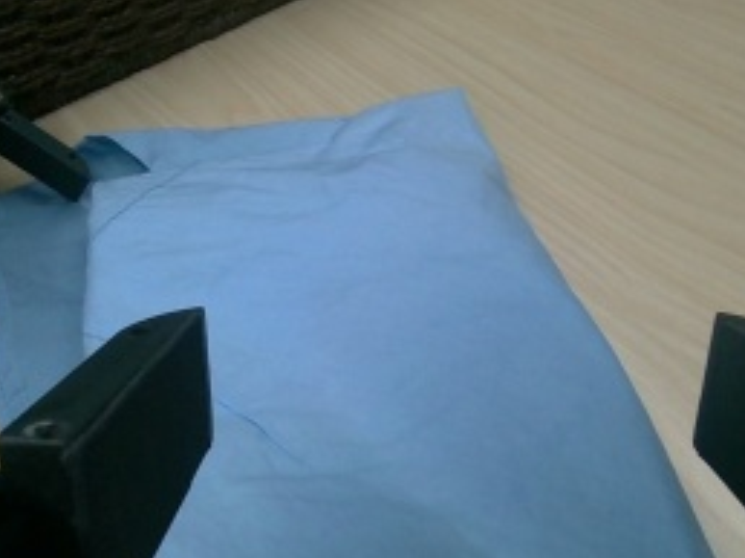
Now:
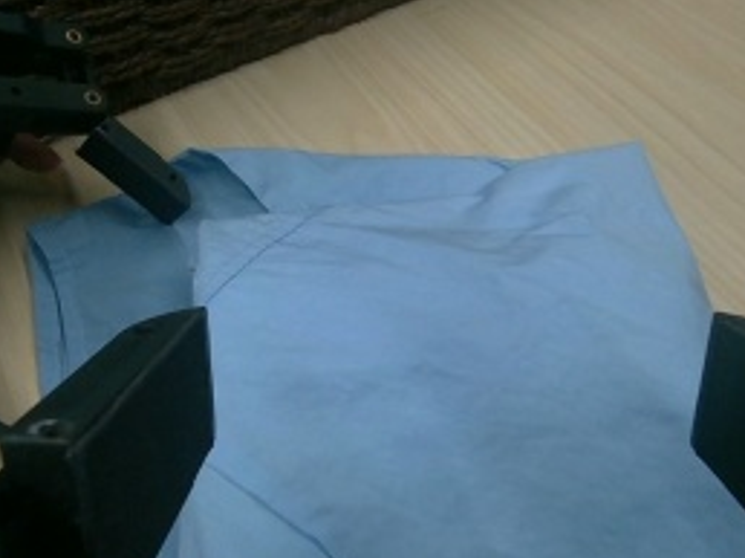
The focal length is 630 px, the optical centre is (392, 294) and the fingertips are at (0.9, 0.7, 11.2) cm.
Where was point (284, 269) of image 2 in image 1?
[162, 202]
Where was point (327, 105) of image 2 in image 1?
[209, 95]
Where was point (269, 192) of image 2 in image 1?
[157, 161]
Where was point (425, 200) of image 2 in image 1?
[284, 150]
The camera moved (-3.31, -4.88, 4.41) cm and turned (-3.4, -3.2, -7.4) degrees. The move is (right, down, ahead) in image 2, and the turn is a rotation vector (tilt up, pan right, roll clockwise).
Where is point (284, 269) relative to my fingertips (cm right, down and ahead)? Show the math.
In image 1: (162, 202)
Lens distortion: small
With the camera's turn undone = (162, 202) rotated by (3.4, 3.2, 7.4) degrees = (215, 139)
Parallax in y = 139 - 269 = -130 px
Pixels from centre = 139 - 294 = -155 px
Depth = (focal length * move down - pixels from centre * move ahead) / parallax = (630 * (-4.88) - (-155) * 4.41) / (-130) = (-3074.4 - (-683.55)) / (-130) = -2390.85 / (-130) = 18.4 cm
Right of the camera = (x - centre x) * depth / focal length = (284 - 392) * 18.4 / 630 = -3.2 cm
Down from the camera = (y - centre y) * depth / focal length = (269 - 294) * 18.4 / 630 = -0.7 cm
Offset = (right, down, depth) - fingertips = (-3.2, -0.7, 18.4) - (0.9, 0.7, 11.2) = (-4.1, -1.4, 7.2) cm
Would the fingertips close on that exact spot? no
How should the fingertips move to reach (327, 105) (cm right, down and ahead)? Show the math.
In image 1: (209, 95)
Lens distortion: small
With the camera's turn undone = (209, 95) rotated by (3.4, 3.2, 7.4) degrees = (273, 36)
Parallax in y = 36 - 105 = -69 px
Pixels from centre = 36 - 294 = -258 px
Depth = (focal length * move down - pixels from centre * move ahead) / parallax = (630 * (-4.88) - (-258) * 4.41) / (-69) = (-3074.4 - (-1137.78)) / (-69) = -1936.62 / (-69) = 28.1 cm
Right of the camera = (x - centre x) * depth / focal length = (327 - 392) * 28.1 / 630 = -2.9 cm
Down from the camera = (y - centre y) * depth / focal length = (105 - 294) * 28.1 / 630 = -8.4 cm
Offset = (right, down, depth) - fingertips = (-2.9, -8.4, 28.1) - (0.9, 0.7, 11.2) = (-3.8, -9.1, 16.9) cm
Would the fingertips close on that exact spot? no
